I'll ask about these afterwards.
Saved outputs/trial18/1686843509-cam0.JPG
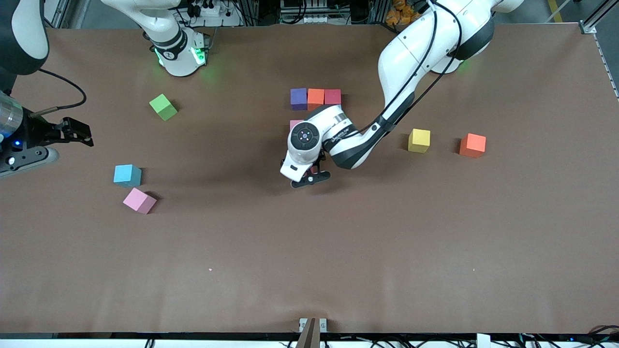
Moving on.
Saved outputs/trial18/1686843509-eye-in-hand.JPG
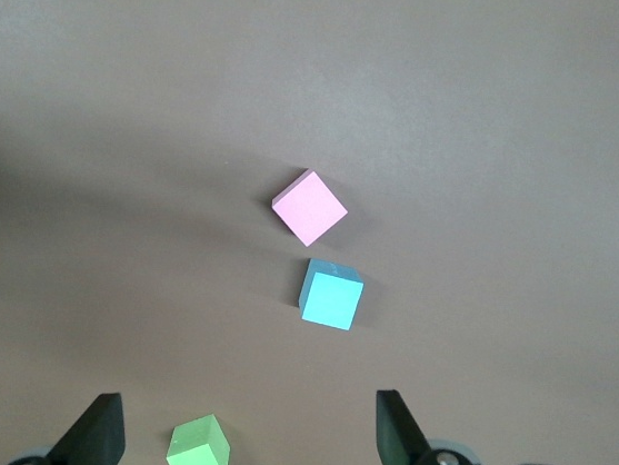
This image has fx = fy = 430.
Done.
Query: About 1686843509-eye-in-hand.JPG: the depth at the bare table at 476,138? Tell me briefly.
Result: Estimated at 0.513 metres.
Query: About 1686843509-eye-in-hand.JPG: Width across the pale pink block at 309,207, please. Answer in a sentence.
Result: My estimate is 0.060 metres.
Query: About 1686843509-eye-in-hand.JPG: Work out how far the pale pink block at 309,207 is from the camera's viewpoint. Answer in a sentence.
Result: I'd say 0.468 metres.
